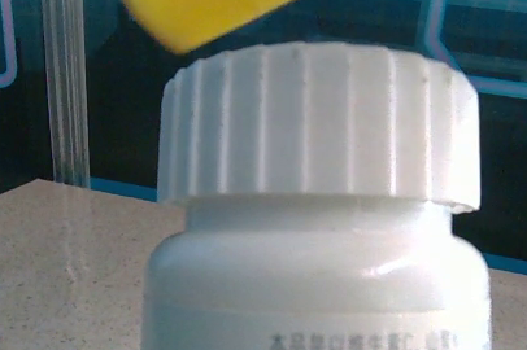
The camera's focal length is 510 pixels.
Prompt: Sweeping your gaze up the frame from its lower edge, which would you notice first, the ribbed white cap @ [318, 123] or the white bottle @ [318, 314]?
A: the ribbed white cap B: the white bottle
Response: B

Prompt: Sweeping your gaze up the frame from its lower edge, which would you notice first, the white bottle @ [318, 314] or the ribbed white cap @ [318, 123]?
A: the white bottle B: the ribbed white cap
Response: A

